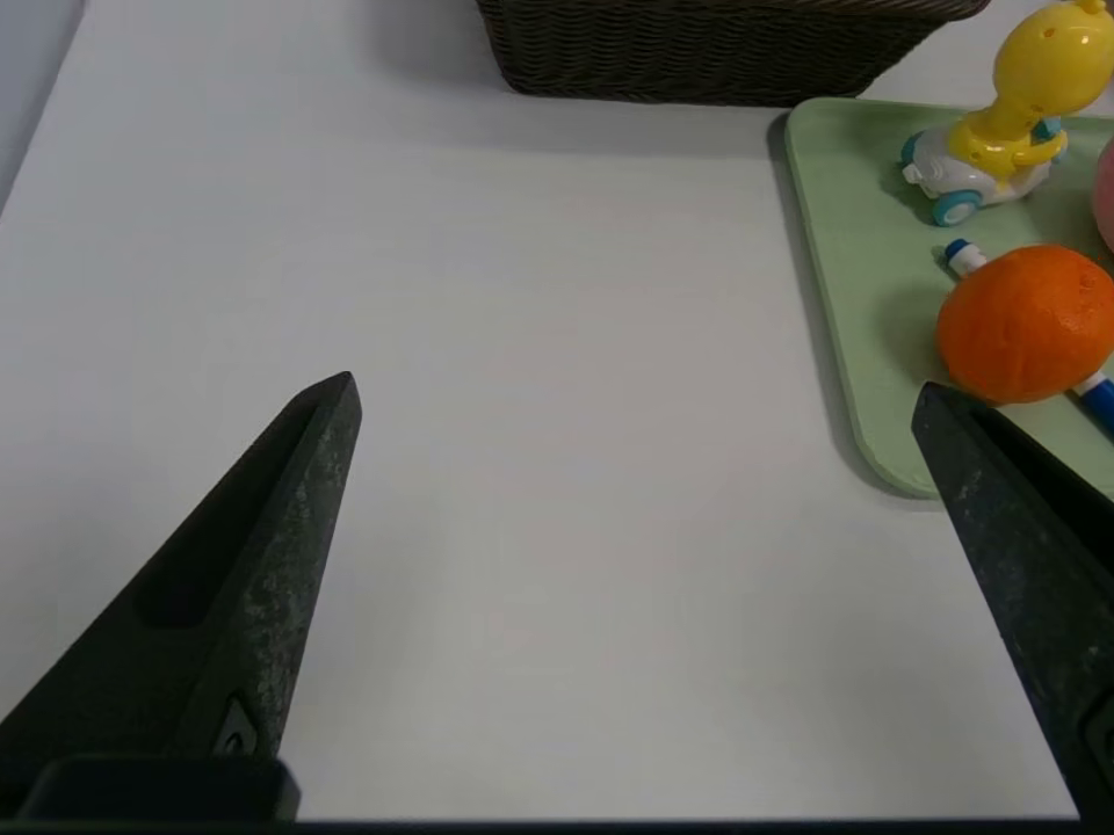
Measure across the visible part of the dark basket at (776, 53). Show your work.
True span ≈ 23.7 cm
Edges: (496, 53), (905, 53)
Span in the image = 905 - 496 = 409 px
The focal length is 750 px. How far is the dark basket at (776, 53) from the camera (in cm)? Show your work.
Distance = focal length * true span / span in the image = 750 * 23.7 / 409 = 43.5 cm
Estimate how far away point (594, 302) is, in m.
0.386
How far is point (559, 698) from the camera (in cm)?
29.5
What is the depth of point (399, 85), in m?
0.448
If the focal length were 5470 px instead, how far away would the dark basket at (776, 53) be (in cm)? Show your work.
Distance = focal length * true span / span in the image = 5470 * 23.7 / 409 = 317.0 cm
